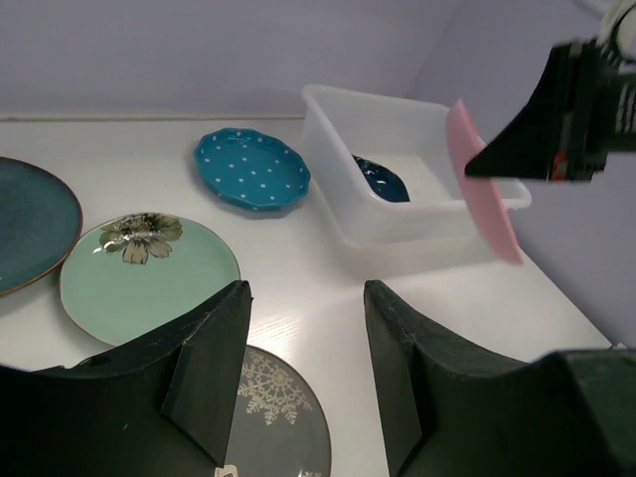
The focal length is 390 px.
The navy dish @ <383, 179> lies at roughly 73.3 centimeters from the camera.
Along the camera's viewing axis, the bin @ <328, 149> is 62.2 centimeters out.
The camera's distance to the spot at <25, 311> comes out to 39.7 centimeters.
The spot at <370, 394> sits 48.0 centimeters from the camera.
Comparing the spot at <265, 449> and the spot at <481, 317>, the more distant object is the spot at <481, 317>.
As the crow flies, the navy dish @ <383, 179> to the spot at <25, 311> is 57.3 centimeters.
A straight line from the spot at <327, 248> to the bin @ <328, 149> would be 15.9 centimeters long.
